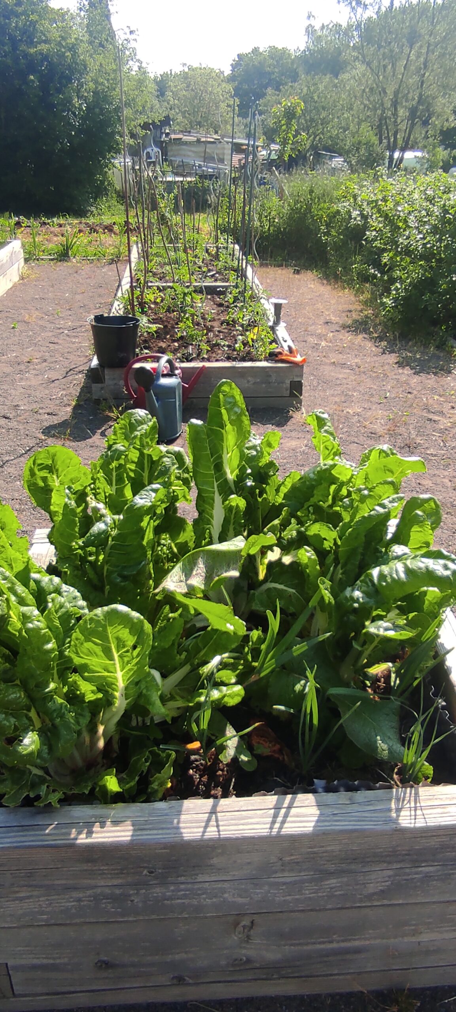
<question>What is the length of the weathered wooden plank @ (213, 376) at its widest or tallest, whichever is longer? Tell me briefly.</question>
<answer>Somewhere around 1.24m.</answer>
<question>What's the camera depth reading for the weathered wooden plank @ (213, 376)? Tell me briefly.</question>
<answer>Maybe 4.52m.</answer>
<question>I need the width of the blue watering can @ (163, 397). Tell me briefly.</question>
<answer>It measures about 0.19m.</answer>
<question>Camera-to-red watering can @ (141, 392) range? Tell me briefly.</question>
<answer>It's about 3.95m away.</answer>
